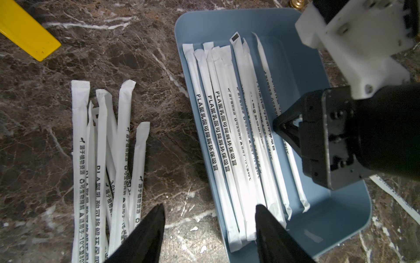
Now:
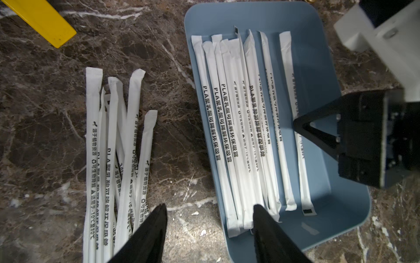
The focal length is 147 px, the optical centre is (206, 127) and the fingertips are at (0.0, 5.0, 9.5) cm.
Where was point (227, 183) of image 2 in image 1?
[226, 194]
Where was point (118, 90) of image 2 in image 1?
[106, 103]
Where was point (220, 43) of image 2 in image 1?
[211, 50]
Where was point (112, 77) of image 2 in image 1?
[100, 89]
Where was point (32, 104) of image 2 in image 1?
[12, 122]
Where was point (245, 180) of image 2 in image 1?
[246, 189]
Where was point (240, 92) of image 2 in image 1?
[235, 99]
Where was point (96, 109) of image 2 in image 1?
[83, 124]
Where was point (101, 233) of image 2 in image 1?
[92, 260]
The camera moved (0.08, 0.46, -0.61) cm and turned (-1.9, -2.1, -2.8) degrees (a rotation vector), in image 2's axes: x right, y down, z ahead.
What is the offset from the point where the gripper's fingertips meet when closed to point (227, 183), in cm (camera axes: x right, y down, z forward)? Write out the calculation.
Match in image 1: (226, 194)
Lens distortion: small
Without the rotation = (226, 194) rotated by (1.9, 2.1, 2.8) degrees = (228, 190)
Parallax in y = 190 - 183 = 7 px, too small to triangulate
Depth ≈ 18.1 cm
Right of the camera ≈ 2.6 cm
Down from the camera ≈ 6.5 cm
Offset = (right, down, depth) - fingertips = (2.6, 6.5, 18.1) - (0.0, 5.0, 9.5) = (2.6, 1.5, 8.6) cm
Would the fingertips close on that exact spot? no
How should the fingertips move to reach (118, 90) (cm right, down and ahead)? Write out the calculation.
Match in image 1: (106, 103)
Lens distortion: small
Without the rotation = (106, 103) rotated by (1.9, 2.1, 2.8) degrees = (114, 94)
Parallax in x = 114 - 118 = -4 px, too small to triangulate
Depth ≈ 16.7 cm
Right of the camera ≈ -10.0 cm
Down from the camera ≈ -3.9 cm
Offset = (right, down, depth) - fingertips = (-10.0, -3.9, 16.7) - (0.0, 5.0, 9.5) = (-10.0, -8.9, 7.2) cm
Would the fingertips close on that exact spot? no
